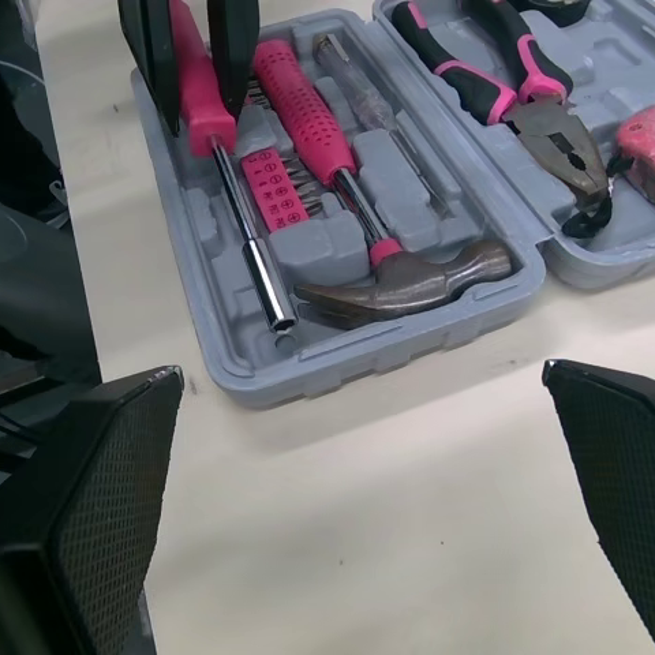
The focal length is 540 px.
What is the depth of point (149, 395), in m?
0.087
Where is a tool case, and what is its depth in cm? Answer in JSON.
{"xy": [639, 53], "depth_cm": 26.0}
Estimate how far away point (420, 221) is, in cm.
21.1
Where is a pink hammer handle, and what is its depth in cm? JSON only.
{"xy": [202, 105], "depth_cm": 21.5}
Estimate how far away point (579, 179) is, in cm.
21.5
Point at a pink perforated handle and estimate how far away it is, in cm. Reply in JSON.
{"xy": [307, 119], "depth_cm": 24.2}
